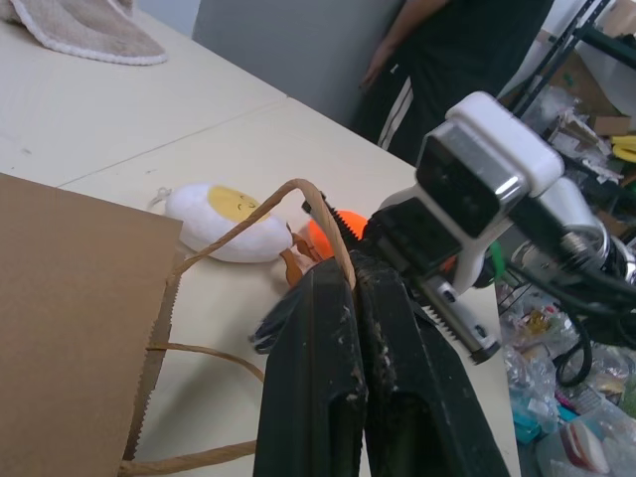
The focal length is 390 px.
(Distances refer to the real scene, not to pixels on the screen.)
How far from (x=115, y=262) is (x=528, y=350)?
4.555ft

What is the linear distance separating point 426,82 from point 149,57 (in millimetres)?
656

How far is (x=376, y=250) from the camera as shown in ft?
0.610

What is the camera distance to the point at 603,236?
0.225 metres

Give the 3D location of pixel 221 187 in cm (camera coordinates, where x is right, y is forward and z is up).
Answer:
(-7.8, 30.8, 4.2)

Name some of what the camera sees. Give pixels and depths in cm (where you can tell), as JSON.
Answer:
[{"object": "orange plush", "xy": [321, 238]}, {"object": "person", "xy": [446, 61]}, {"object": "white egg plush", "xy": [224, 222], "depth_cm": 28.4}]

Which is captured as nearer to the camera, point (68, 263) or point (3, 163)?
point (68, 263)

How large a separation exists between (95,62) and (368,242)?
1.473 feet

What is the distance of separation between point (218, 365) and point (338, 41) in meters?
0.858

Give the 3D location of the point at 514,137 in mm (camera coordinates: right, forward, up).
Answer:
(69, 137, 36)

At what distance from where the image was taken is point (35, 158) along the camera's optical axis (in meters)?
0.300

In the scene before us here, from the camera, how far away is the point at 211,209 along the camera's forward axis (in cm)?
28.7

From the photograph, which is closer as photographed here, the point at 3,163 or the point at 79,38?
the point at 3,163

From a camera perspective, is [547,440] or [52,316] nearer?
[52,316]

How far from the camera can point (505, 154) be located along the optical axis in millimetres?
135

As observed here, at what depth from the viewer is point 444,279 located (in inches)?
7.04

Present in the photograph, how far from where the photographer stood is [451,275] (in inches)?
7.08

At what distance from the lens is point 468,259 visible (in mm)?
168
